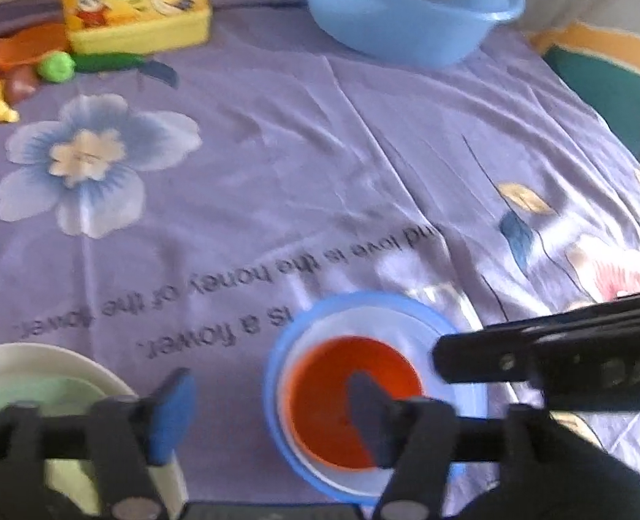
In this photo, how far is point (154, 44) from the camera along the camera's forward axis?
405mm

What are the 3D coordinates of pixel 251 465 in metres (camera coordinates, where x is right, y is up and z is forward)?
(-0.033, -0.103, 0.211)

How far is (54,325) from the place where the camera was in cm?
23.6

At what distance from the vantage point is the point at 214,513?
0.058m

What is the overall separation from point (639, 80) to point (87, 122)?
0.691 metres

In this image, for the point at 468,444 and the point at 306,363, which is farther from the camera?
the point at 306,363

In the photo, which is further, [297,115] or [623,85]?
[623,85]

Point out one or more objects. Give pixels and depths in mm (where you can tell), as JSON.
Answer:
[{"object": "blue basin", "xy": [404, 10], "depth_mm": 366}, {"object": "orange bowl", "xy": [345, 408]}, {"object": "blue-rimmed clear bowl", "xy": [442, 327]}]

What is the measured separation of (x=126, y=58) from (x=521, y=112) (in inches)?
16.01

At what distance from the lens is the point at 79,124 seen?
34.1cm

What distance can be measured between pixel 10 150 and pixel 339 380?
0.329m

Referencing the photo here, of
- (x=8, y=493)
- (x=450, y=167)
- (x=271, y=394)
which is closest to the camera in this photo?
(x=8, y=493)

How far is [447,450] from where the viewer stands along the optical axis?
0.263 feet

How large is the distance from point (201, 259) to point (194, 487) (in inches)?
5.45

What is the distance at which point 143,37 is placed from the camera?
1.291 ft

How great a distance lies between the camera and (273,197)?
1.039 feet

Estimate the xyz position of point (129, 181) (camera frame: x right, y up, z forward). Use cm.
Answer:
(-13.9, 5.9, 31.1)

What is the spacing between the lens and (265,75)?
1.331ft
